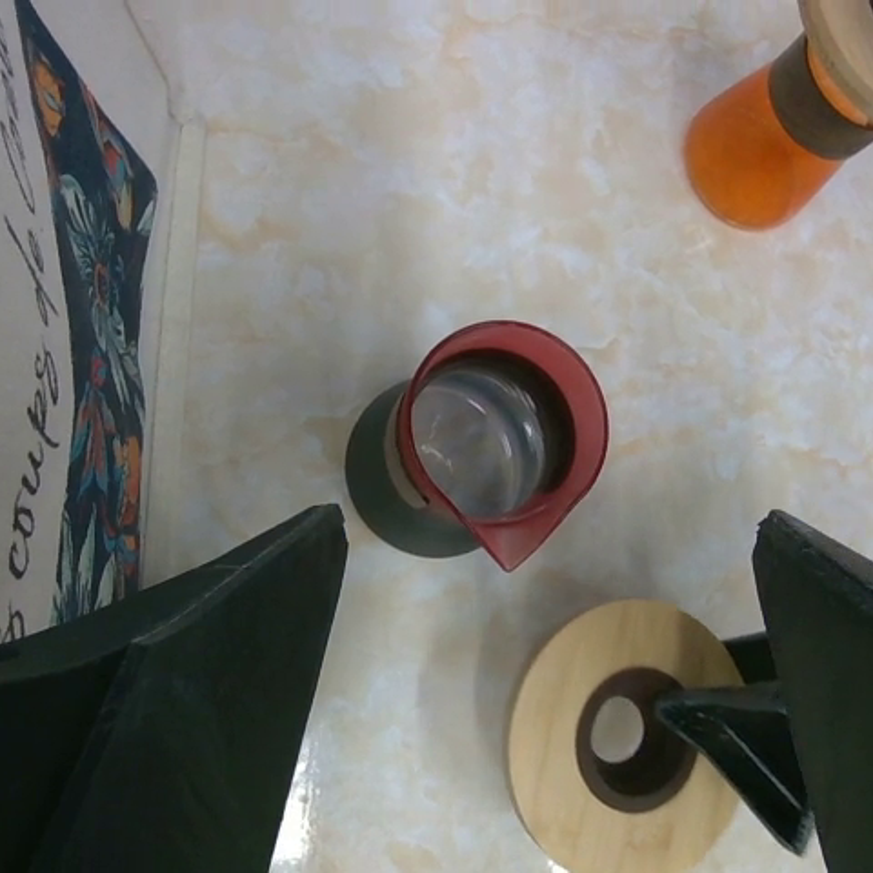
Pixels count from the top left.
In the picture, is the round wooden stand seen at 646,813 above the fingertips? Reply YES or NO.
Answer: NO
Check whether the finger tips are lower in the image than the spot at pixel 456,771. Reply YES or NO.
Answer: NO
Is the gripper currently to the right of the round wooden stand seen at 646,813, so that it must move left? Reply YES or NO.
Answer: NO
